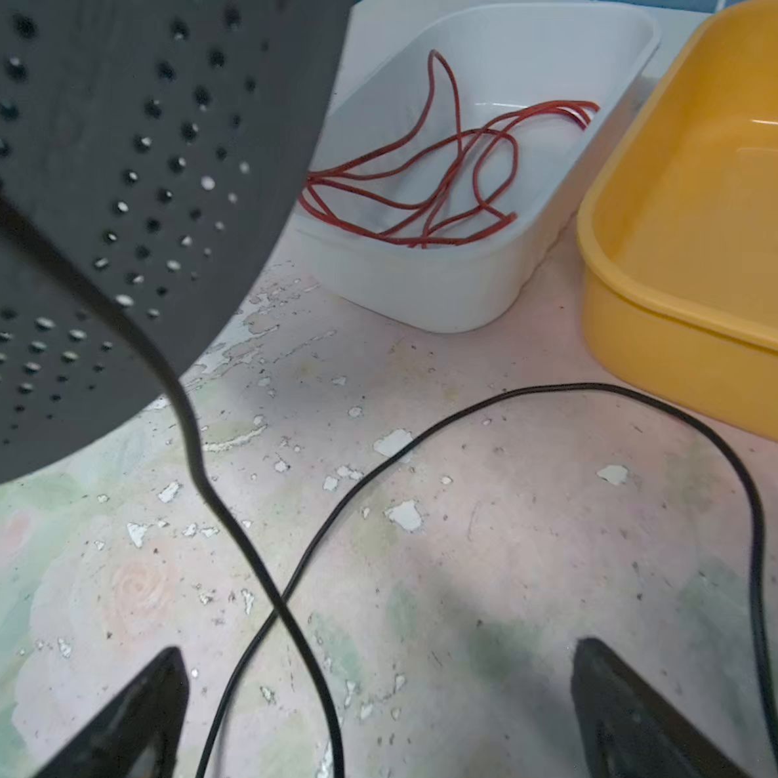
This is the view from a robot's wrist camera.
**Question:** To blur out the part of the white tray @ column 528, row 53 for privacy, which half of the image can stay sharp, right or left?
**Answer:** left

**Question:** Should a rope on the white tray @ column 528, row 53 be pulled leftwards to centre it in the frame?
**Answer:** yes

